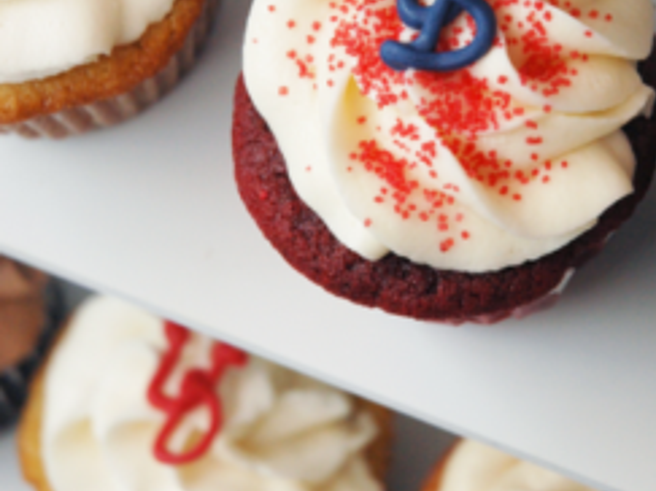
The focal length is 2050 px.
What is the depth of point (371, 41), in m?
0.33
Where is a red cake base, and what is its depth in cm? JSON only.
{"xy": [400, 273], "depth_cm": 33.1}
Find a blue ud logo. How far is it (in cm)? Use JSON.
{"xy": [444, 4], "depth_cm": 31.8}
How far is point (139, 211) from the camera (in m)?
0.37
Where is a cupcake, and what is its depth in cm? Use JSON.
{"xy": [449, 95], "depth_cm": 32.2}
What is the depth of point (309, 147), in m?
0.33
